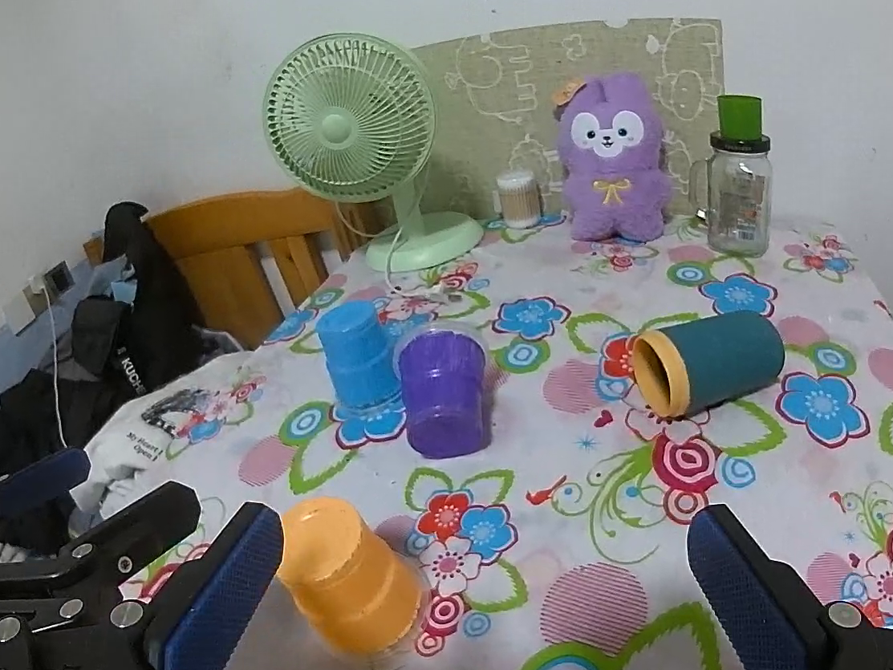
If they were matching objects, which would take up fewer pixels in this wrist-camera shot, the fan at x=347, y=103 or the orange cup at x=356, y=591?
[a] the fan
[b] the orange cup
a
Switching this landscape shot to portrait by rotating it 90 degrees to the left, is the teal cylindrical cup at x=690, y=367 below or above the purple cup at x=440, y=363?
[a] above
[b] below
a
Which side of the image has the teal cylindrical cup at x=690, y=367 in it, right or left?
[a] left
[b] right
b
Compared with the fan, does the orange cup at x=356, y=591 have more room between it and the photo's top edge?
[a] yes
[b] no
a
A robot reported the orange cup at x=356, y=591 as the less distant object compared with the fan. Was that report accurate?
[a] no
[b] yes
b
